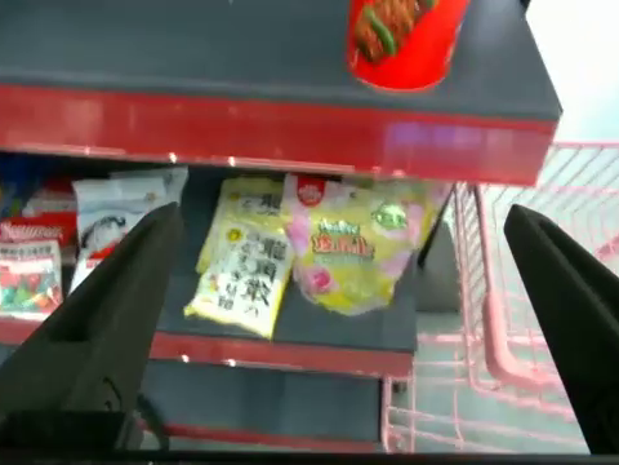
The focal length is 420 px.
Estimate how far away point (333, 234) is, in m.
0.528
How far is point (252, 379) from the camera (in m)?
0.960
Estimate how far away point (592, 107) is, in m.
1.823
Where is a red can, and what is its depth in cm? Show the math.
Pixel: (401, 30)
Edges: (347, 45), (454, 45)
Size in pixels = 454 - 347 = 107 px
Physical size ≈ 6.0 cm
Distance from the camera = focal length * physical size / size in pixels = 420 * 6.0 / 107 = 23.6 cm
